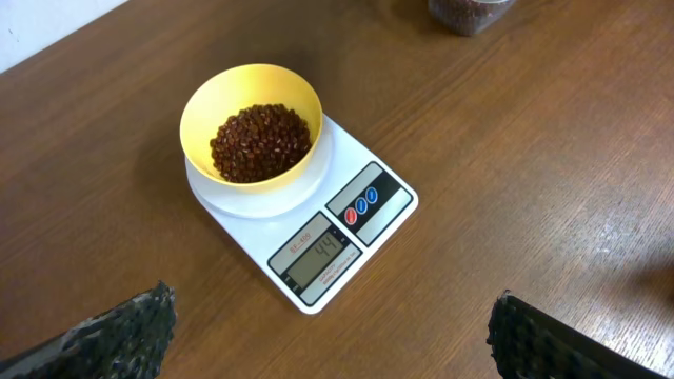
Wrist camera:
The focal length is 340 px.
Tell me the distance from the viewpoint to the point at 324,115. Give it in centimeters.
36.0 centimeters.
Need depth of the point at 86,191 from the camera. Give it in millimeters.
356 millimeters.
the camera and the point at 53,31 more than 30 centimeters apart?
Yes.
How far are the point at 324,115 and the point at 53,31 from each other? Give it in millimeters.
380 millimeters.
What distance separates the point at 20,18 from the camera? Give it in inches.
16.0 inches.
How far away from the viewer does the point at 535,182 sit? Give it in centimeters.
35.1 centimeters.
